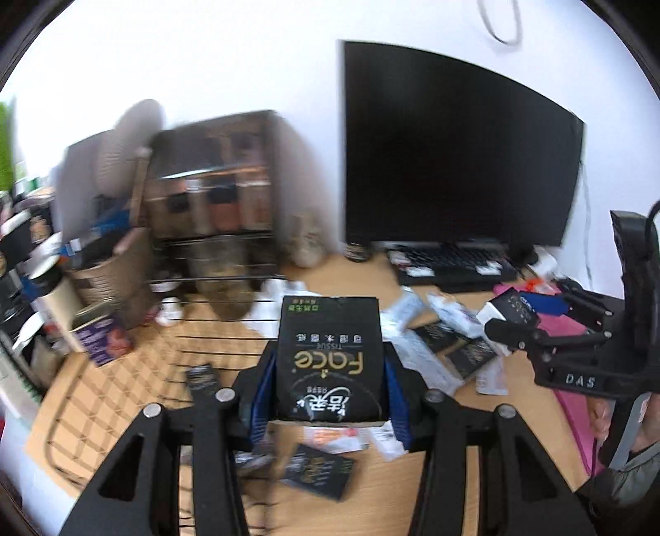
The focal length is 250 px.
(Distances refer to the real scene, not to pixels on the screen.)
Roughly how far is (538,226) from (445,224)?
0.250 meters

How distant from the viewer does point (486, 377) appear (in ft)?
0.903

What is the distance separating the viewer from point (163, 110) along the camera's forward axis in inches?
13.48

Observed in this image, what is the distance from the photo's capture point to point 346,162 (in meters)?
0.336

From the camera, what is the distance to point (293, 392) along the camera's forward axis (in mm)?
94

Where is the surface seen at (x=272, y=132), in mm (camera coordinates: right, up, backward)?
(-96, 260, -381)

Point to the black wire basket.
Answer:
[124,384]

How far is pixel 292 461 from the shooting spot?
196mm

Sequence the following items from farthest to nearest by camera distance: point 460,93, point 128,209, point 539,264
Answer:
point 539,264
point 128,209
point 460,93

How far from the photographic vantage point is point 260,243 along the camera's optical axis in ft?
1.360

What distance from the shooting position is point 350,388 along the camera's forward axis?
95 mm

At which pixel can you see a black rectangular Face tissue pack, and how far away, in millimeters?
[329, 363], 101 millimeters

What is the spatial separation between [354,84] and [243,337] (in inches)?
15.71

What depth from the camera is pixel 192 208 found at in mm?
372

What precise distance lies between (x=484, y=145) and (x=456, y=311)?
0.273 metres

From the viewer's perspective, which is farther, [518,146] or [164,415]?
[518,146]

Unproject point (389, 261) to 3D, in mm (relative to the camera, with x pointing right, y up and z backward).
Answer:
(138, 45, -552)

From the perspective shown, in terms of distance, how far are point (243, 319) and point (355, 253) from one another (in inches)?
10.71

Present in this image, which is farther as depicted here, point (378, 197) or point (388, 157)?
point (378, 197)
